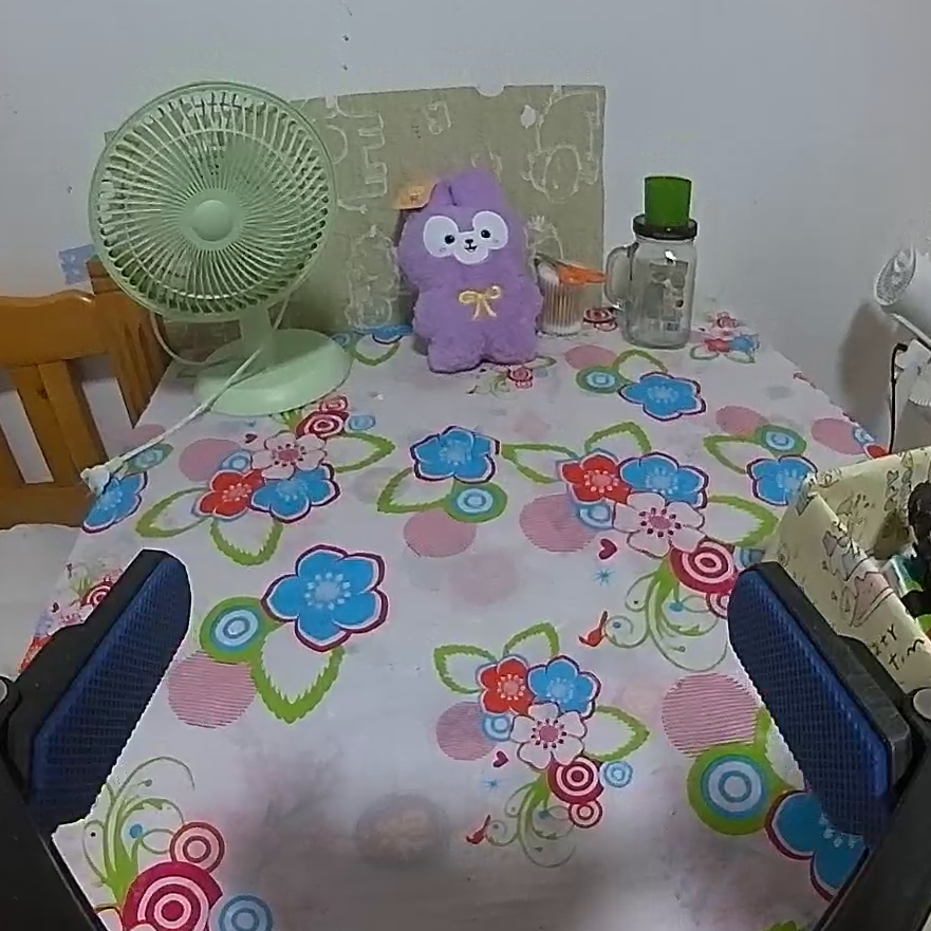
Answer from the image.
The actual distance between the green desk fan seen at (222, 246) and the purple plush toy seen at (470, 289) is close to 0.267 m.
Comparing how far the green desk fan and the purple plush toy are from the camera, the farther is the purple plush toy.
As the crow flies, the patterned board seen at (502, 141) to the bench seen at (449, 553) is 0.498 m.
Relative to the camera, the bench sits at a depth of 0.451 m.
